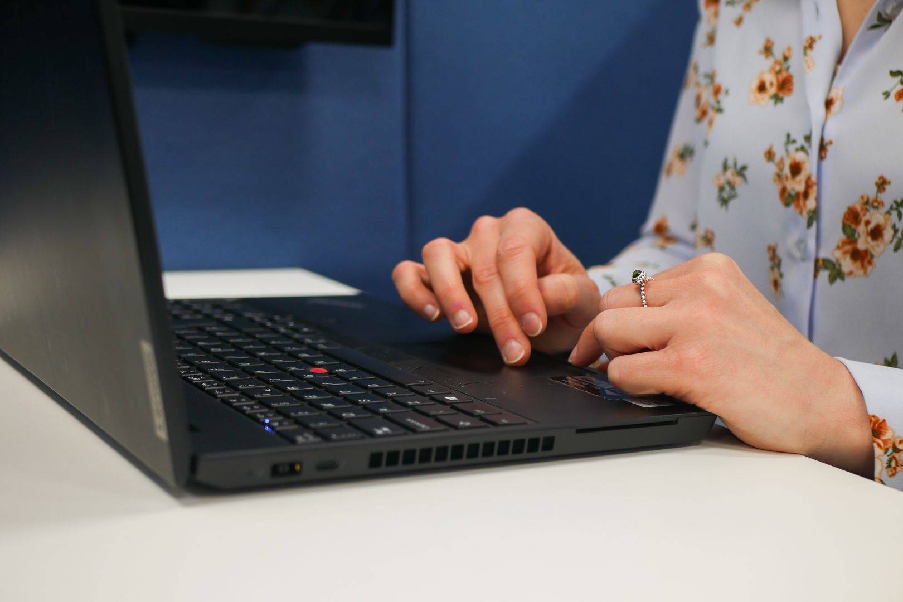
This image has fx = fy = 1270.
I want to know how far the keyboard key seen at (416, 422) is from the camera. Looks like 22.7 in.
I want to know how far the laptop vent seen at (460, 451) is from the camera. Looks like 22.5 in.
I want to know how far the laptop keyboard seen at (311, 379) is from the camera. Looks like 25.3 in.
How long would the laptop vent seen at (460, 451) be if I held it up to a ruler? Somewhere around 3.3 in.
